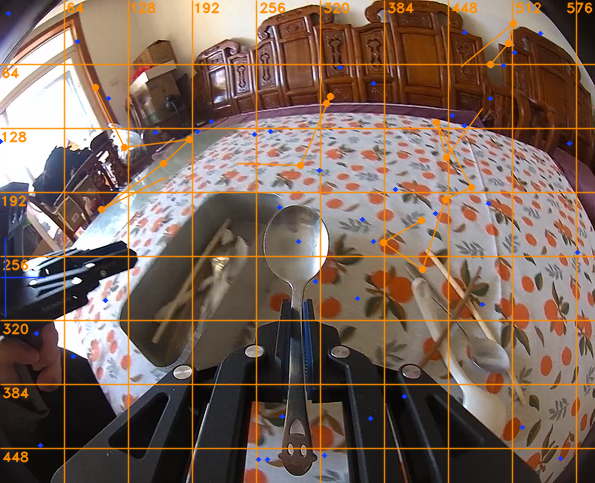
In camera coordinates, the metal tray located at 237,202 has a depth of 28.5 centimetres.
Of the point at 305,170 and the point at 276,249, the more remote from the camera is the point at 305,170.
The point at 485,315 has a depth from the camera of 15.0 centimetres.
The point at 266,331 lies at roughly 9.6 centimetres from the camera.
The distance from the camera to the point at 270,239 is 14.9 centimetres.
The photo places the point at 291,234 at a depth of 14.6 centimetres.
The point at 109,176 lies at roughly 120.7 centimetres from the camera.
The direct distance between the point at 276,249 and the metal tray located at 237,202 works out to 16.4 centimetres.
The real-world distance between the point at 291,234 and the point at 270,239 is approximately 1.4 centimetres.
